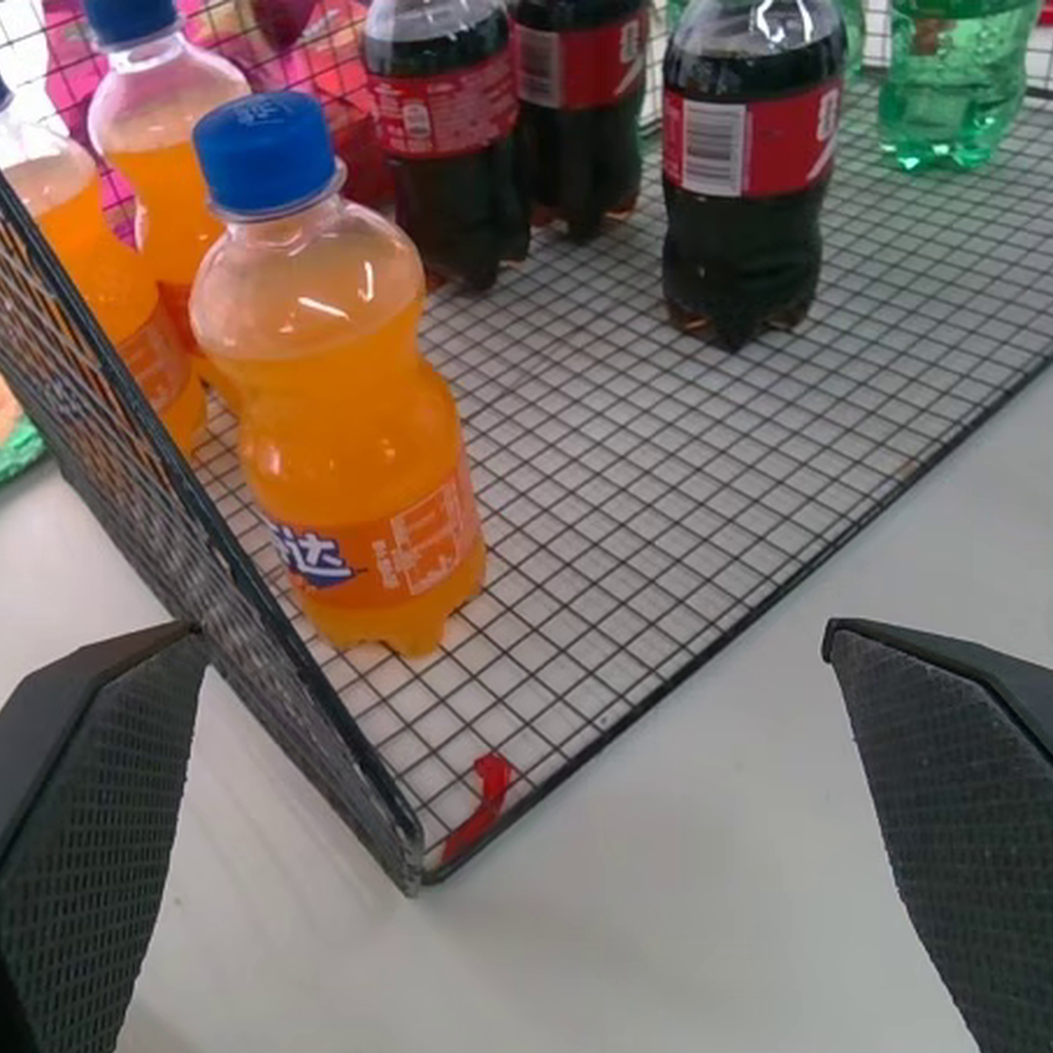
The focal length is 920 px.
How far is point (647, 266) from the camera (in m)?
0.413
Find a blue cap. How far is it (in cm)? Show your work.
Position in the image: (268, 156)
Endpoints: (205, 174), (328, 133)
Span in the image = sqrt((328 - 205)^2 + (174 - 133)^2) = 130 px
Real span: about 2.7 cm
Depth = focal length * real span / span in the image = 920 * 2.7 / 130 = 19.1 cm
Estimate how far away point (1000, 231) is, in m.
0.383
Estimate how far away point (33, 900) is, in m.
0.064
